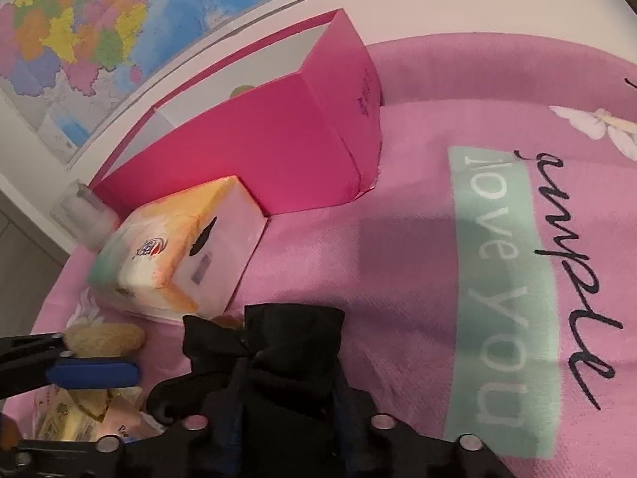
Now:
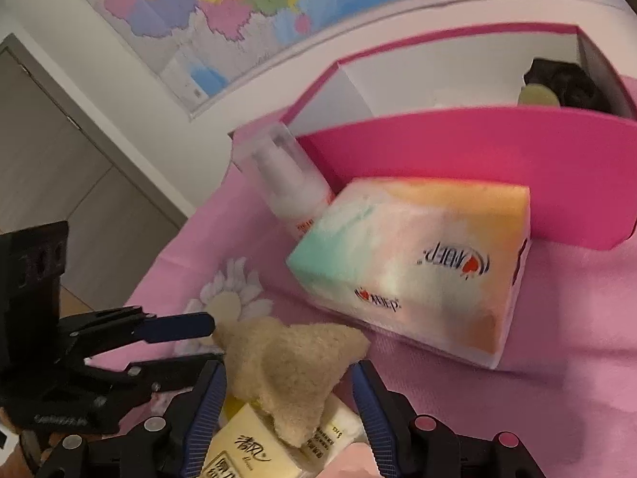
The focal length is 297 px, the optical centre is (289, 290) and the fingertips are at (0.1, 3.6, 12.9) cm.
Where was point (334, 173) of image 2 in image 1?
[125, 205]
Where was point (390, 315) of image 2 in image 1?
[141, 302]
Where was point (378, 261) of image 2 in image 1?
[119, 264]
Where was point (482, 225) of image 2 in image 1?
[174, 219]
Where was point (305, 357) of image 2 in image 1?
[83, 349]
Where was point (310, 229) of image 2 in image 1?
[100, 253]
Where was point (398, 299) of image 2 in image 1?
[128, 287]
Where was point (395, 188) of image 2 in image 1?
[148, 208]
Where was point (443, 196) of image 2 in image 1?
[168, 205]
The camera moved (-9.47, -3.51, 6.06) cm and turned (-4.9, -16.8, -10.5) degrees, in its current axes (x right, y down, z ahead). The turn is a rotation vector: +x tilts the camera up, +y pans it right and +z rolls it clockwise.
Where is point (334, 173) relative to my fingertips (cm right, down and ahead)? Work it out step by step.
In image 1: (125, 205)
Lens distortion: too large to triangulate
Depth ≈ 20.7 cm
Right of the camera ≈ 3.4 cm
Down from the camera ≈ -8.7 cm
Offset = (right, down, depth) − fingertips = (3.4, -8.7, 20.7) − (0.1, 3.6, 12.9) = (3.3, -12.3, 7.8) cm
Between the fingers? no
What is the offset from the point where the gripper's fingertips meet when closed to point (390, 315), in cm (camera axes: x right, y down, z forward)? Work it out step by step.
In image 1: (141, 302)
Lens distortion: too large to triangulate
Depth ≈ 14.4 cm
Right of the camera ≈ 5.2 cm
Down from the camera ≈ 1.2 cm
Offset = (right, down, depth) − fingertips = (5.2, 1.2, 14.4) − (0.1, 3.6, 12.9) = (5.1, -2.4, 1.5) cm
Between the fingers? no
